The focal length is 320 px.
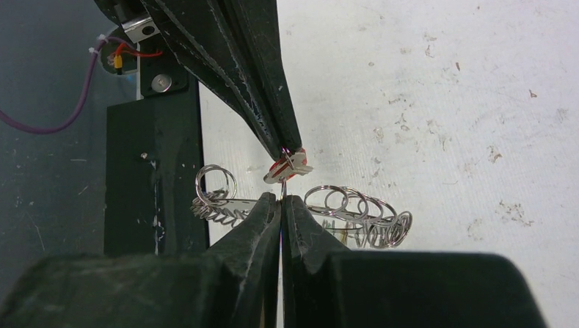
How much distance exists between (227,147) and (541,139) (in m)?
0.38

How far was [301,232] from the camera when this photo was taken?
0.314ft

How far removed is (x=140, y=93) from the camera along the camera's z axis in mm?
450

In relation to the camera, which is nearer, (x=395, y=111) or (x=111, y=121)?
(x=395, y=111)

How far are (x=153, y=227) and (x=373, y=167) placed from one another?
0.28 m

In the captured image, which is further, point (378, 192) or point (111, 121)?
point (111, 121)

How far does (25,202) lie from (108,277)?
52.5 cm

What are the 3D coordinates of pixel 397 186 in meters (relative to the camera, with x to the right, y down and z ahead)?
(0.127, 0.026, 0.377)

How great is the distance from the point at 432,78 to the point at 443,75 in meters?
0.01

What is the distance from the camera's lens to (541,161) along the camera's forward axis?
366mm

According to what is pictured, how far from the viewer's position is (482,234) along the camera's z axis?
1.149 feet

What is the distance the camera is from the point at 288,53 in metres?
0.45

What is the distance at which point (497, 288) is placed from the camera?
0.03m

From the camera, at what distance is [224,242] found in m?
0.09

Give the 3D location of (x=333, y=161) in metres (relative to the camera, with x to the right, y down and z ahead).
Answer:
(0.054, -0.003, 0.394)

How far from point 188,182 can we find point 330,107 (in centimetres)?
20.7

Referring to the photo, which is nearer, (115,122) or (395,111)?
(395,111)

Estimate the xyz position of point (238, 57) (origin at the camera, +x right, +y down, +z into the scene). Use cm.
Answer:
(-1.9, -4.0, 11.8)

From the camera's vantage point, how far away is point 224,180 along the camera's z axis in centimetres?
40.4

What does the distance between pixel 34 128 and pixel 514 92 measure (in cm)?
65.3

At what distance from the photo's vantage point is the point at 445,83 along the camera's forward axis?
0.41 metres
